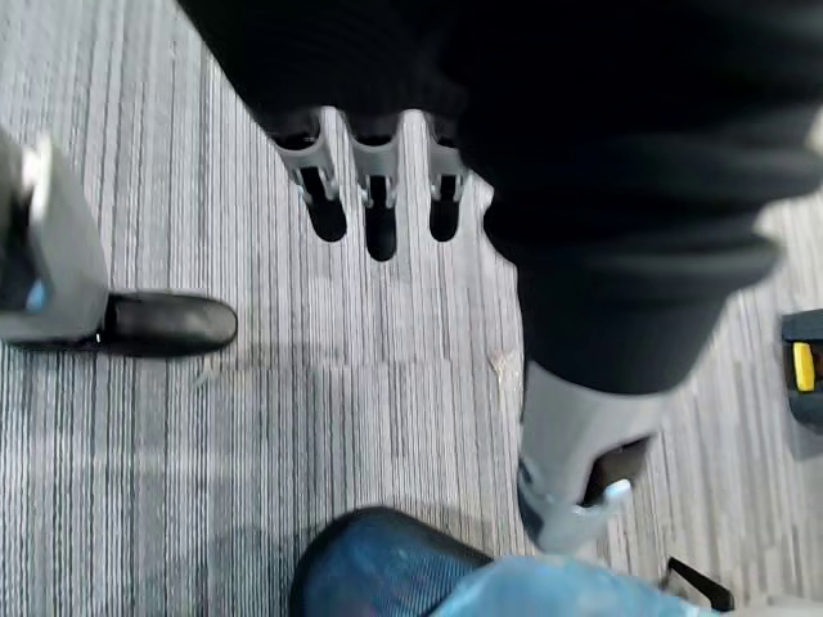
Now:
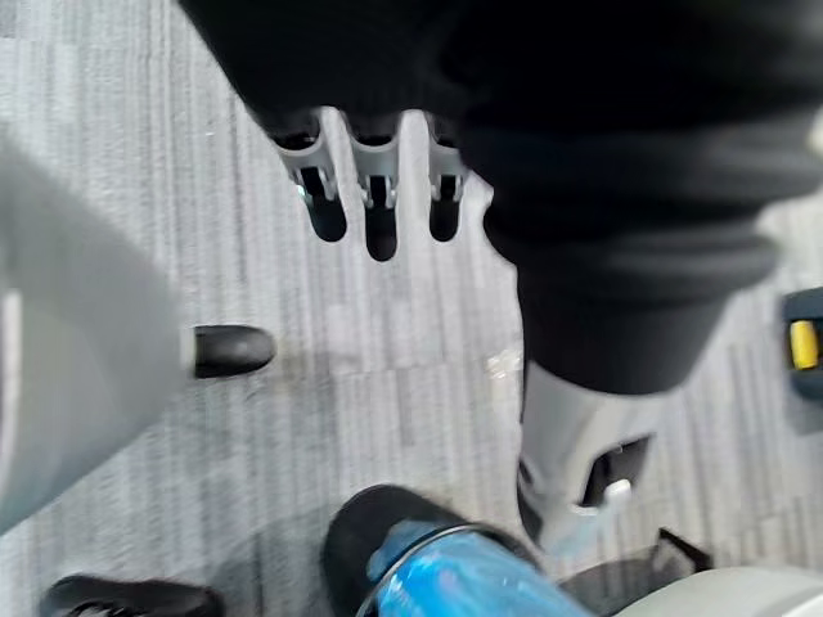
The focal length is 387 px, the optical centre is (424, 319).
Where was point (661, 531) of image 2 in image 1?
[671, 560]
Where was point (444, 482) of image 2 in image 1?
[441, 502]
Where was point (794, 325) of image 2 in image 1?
[794, 346]
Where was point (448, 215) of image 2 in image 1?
on the gripper
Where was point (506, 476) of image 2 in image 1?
[509, 495]
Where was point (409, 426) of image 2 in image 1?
[402, 432]
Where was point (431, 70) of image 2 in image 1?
on the gripper
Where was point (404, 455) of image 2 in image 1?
[394, 468]
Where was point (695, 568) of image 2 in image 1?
[709, 604]
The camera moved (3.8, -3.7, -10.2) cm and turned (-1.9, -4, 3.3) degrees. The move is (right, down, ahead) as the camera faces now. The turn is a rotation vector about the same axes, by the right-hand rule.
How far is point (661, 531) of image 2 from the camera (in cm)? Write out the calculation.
Same point in image 1: (671, 560)
Lens distortion: small
Corrected for the turn = (671, 560) rotated by (1.9, 4, -3.3) degrees = (719, 538)
Shift in x = 719 - 661 = 58 px
Pixels from centre = 719 - 424 = 295 px
Depth = (focal length * move right - pixels from centre * move ahead) / shift = (387 * 3.8 - 295 * (-10.2)) / 58 = (1470.6 - (-3009)) / 58 = 4479.6 / 58 = 77.2 cm
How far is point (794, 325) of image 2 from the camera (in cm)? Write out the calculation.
Same point in image 1: (794, 346)
Lens distortion: small
Corrected for the turn = (794, 346) rotated by (1.9, 4, -3.3) degrees = (850, 311)
Shift in x = 850 - 794 = 56 px
Pixels from centre = 850 - 424 = 426 px
Depth = (focal length * move right - pixels from centre * move ahead) / shift = (387 * 3.8 - 426 * (-10.2)) / 56 = (1470.6 - (-4345.2)) / 56 = 5815.8 / 56 = 103.9 cm
